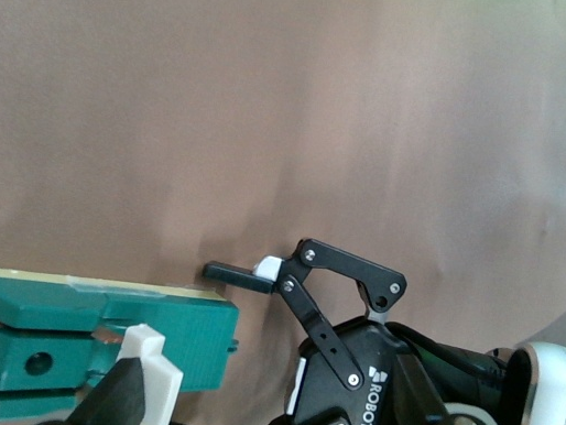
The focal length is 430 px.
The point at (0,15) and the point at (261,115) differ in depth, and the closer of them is the point at (0,15).
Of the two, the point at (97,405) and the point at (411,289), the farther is the point at (411,289).
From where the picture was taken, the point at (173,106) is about 0.218 metres away.
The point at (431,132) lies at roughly 0.342 metres from the camera.
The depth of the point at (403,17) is 0.307 metres.
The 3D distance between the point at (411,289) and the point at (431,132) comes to 0.130 metres.
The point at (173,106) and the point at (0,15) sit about 0.077 metres from each other.
